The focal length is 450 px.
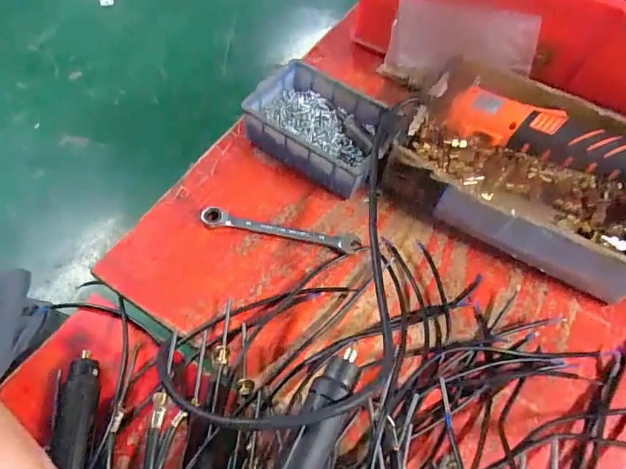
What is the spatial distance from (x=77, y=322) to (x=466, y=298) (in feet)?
1.13

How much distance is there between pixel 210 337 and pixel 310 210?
159mm

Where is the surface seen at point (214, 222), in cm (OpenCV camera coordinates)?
(-9.6, -1.1, 42.7)

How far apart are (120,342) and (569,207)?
446 millimetres

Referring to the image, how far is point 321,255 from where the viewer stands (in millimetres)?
424

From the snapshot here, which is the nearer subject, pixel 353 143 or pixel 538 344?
pixel 538 344

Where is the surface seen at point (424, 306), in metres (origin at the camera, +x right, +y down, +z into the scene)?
(0.099, 0.065, 0.410)

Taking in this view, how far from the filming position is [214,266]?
41.3 centimetres

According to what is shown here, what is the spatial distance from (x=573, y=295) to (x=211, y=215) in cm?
34.4

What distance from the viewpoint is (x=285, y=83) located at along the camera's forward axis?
489 mm

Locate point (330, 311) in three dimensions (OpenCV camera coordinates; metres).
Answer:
(0.015, 0.068, 0.395)

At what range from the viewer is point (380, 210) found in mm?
454

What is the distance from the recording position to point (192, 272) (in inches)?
16.11

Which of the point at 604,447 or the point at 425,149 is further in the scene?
the point at 425,149

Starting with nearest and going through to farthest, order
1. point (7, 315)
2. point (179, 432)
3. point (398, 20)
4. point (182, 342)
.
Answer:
point (179, 432) → point (182, 342) → point (7, 315) → point (398, 20)

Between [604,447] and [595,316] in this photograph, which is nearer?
[604,447]

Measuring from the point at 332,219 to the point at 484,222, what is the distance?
13.8 centimetres

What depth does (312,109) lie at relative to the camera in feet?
1.59

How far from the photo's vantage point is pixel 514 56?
0.49 m

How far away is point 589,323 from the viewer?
1.363 feet

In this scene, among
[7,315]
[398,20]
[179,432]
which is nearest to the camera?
[179,432]

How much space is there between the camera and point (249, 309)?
15.39 inches

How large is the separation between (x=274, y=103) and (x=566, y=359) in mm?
362
